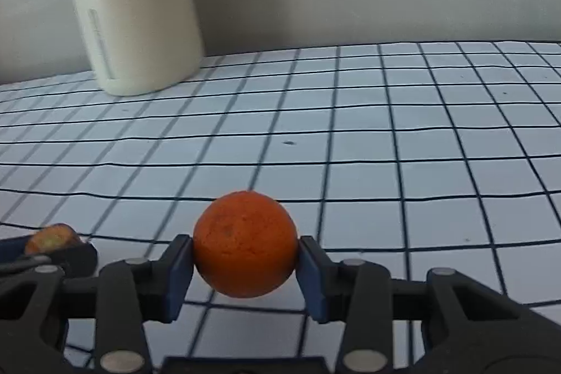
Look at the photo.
How far does the camera sit from the cream thermos jug? In centimetres, please.
=> ~38.9 centimeters.
Give your best guess for how wide the large orange is. In centimetres, please.
=> ~3.5 centimeters.
How far off is the large orange from whoever took this picture? In centimetres, please.
=> ~13.3 centimeters.
